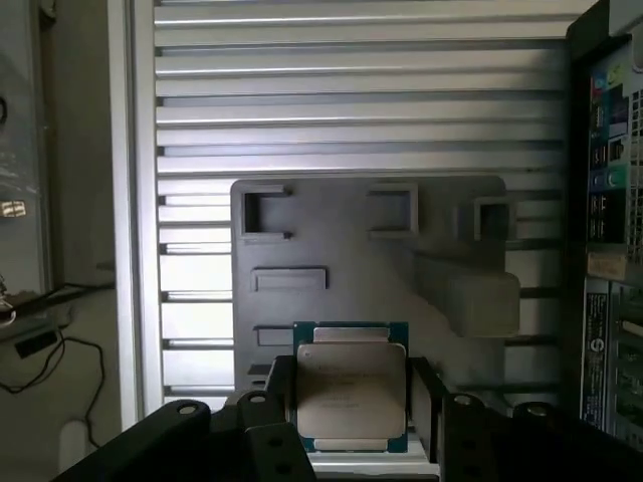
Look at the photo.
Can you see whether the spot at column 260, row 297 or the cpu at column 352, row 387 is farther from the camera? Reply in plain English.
Probably the spot at column 260, row 297.

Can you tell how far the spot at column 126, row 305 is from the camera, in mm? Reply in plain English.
318 mm from the camera.

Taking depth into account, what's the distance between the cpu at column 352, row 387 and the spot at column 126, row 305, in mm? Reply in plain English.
I get 247 mm.

